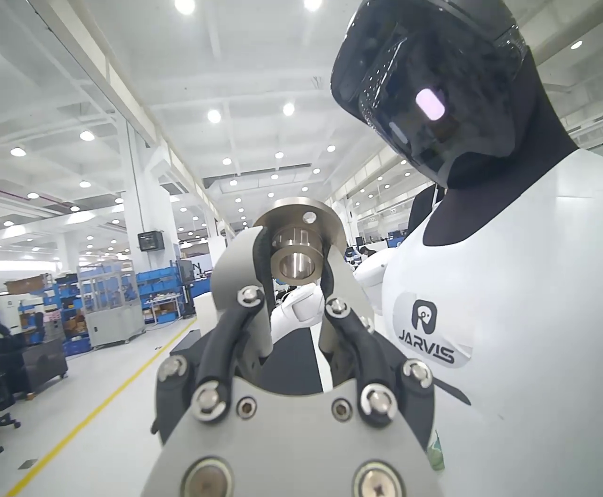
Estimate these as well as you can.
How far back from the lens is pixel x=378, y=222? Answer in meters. about 8.159 meters
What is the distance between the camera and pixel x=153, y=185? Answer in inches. about 227.6 inches
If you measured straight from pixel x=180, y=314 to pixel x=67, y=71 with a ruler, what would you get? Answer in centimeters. about 616.8 centimeters
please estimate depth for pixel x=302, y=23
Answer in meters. about 3.746 meters
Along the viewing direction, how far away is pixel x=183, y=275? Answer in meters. about 6.582 meters
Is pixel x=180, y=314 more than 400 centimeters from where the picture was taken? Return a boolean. true
